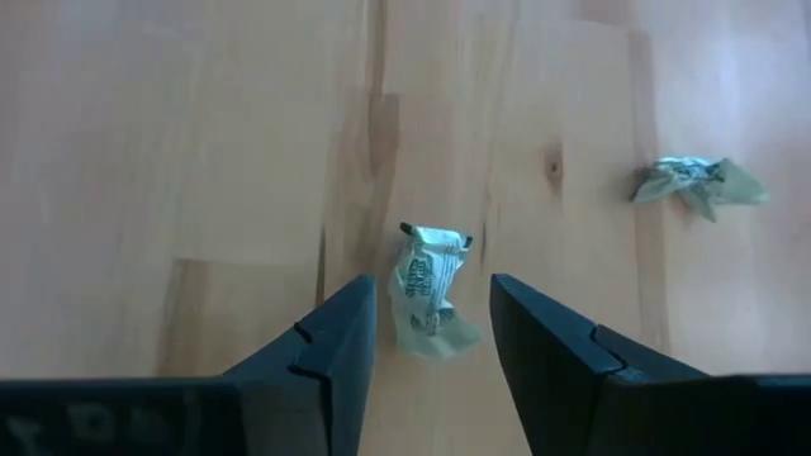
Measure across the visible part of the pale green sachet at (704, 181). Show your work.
Actual size ≈ 2.0 cm
Opposite edges: (697, 212), (710, 160)
Size in pixels = √((710 - 697)² + (212 - 160)²) = 54 px
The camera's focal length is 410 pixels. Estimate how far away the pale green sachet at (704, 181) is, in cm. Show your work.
Distance from the camera = focal length × actual size / size in pixels = 410 × 2.0 / 54 = 15.2 cm
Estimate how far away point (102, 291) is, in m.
0.118
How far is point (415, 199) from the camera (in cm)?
14.2
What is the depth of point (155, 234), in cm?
12.3
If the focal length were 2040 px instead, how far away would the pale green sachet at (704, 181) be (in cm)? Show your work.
Distance from the camera = focal length × actual size / size in pixels = 2040 × 2.0 / 54 = 75.6 cm
